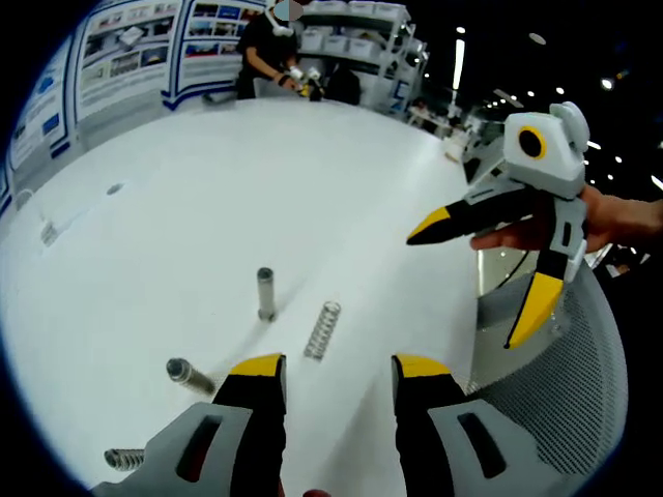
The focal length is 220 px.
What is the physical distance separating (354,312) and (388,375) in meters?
0.067

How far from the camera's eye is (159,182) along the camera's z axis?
0.272 metres

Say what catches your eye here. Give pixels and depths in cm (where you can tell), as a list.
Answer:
- mesh chair (559, 414)
- person (271, 52)
- spring (322, 329): 17.8 cm

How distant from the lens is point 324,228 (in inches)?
10.85

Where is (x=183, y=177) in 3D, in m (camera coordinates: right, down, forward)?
(-0.258, -0.131, 0.294)

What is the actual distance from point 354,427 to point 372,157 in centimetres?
55.2

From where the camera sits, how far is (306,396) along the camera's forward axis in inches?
5.43

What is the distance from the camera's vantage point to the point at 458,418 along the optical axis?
1.95 inches

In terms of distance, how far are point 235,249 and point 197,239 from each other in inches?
2.00

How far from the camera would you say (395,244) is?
0.284 meters

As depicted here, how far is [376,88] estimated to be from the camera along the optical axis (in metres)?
1.773

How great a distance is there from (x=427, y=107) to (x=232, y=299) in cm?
602.4

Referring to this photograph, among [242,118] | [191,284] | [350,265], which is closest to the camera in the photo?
[191,284]

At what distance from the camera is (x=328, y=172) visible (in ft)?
1.297

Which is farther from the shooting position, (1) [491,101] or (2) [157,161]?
(1) [491,101]

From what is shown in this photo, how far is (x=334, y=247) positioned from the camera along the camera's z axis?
0.255 metres

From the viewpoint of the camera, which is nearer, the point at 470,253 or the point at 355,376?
the point at 355,376

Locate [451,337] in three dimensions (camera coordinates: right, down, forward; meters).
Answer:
(0.124, 0.089, 0.200)
